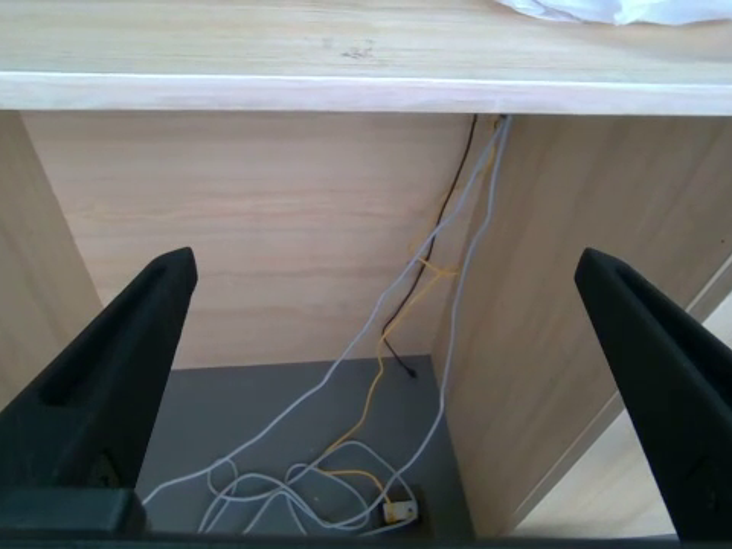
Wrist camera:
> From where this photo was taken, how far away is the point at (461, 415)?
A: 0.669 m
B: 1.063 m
B
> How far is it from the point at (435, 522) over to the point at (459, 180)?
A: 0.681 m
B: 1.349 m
A
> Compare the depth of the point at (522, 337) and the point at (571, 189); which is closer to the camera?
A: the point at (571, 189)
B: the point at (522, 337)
A
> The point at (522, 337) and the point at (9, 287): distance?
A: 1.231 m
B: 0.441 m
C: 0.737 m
C
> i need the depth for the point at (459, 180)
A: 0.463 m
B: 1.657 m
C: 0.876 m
C
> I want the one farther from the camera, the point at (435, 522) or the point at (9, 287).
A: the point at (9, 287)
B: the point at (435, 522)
B
